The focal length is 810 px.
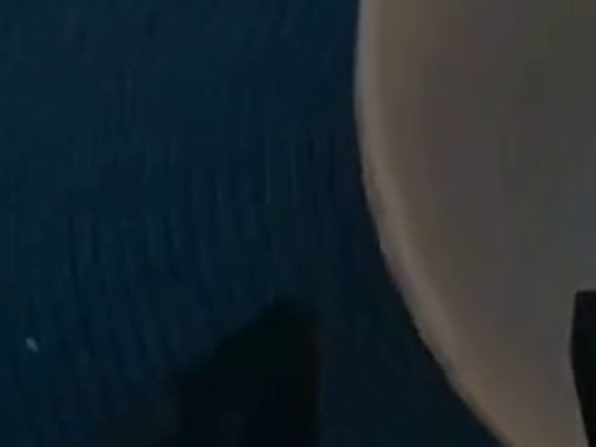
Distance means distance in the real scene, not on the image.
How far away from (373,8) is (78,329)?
8.8 centimetres

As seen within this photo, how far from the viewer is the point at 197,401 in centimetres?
7.3

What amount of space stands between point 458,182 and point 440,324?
0.06 m

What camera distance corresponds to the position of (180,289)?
17.2 centimetres

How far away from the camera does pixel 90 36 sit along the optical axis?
177mm

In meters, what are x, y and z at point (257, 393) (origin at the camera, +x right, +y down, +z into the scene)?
(-0.003, 0.015, 0.074)

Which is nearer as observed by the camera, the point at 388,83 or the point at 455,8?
the point at 388,83

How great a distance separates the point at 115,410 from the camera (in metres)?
0.17

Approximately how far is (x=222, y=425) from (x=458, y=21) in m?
0.12

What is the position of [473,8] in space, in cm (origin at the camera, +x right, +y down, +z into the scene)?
(3.8, -4.7, 17.0)

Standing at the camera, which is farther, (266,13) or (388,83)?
(266,13)

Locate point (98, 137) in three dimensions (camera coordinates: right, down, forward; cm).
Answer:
(-4.2, -1.8, 17.4)

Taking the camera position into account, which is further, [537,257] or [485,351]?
[537,257]

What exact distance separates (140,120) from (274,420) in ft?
0.36

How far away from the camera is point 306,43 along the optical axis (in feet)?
0.60

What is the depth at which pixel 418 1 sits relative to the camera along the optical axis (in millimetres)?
152

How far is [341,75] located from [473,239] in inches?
1.88

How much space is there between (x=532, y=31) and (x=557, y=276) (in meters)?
0.06

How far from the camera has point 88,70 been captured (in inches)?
6.93

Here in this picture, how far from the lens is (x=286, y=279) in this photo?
175 mm

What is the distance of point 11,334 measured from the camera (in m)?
0.17
